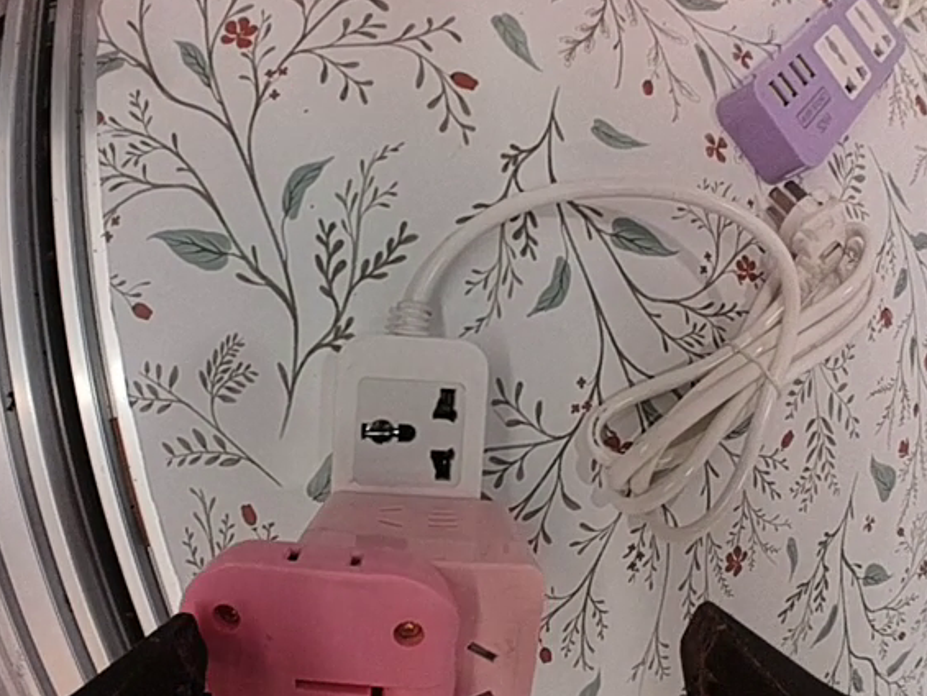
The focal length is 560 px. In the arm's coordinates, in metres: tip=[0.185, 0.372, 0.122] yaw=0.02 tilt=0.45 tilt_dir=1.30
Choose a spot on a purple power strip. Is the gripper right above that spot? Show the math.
Purple power strip: pixel (801, 100)
Spot straight below the gripper: (439, 634)
Error right in the image: about 0.179 m
Error up in the image: about 0.165 m
Image right, in the arm's axes = (cos(yaw), sin(yaw)) = (cos(0.02), sin(0.02)) = (1.000, 0.020)
Image up, in the arm's axes = (-sin(yaw), cos(yaw)) = (-0.020, 1.000)
Move = error right * image right + error up * image up = 0.179 * (1.000, 0.020) + 0.165 * (-0.020, 1.000) = (0.176, 0.169) m
Target = tip + move = (0.185, 0.372) + (0.176, 0.169) = (0.361, 0.541) m
Distance to move = sqrt(0.176^2 + 0.169^2) = 0.244 m
Lined up (within 0.02 m)? 0.244 >= 0.02, so no
